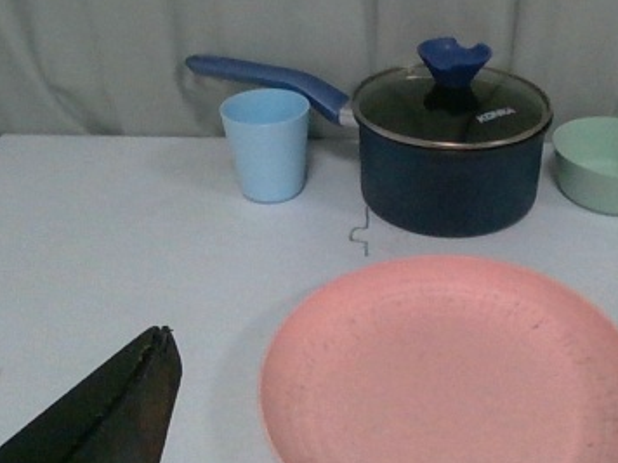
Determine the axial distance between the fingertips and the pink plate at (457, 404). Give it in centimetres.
22.7 centimetres
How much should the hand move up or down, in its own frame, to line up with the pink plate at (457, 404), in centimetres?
26.2 centimetres down
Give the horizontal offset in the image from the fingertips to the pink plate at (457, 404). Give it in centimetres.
3.8 centimetres to the right
